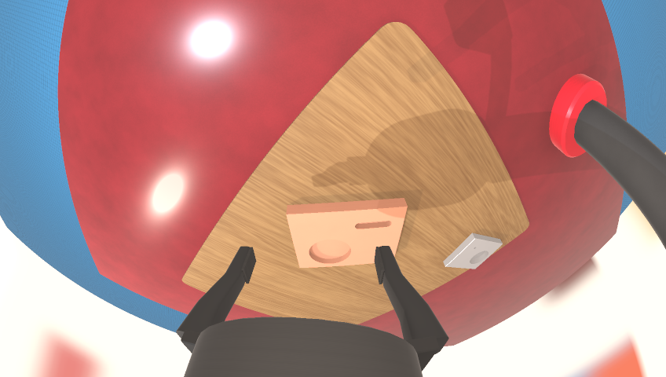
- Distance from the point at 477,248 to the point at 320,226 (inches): 8
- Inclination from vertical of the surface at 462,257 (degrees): 89
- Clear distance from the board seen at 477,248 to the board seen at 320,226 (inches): 3
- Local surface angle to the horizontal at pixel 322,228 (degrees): 0
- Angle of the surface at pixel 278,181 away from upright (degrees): 90
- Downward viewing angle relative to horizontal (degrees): 50
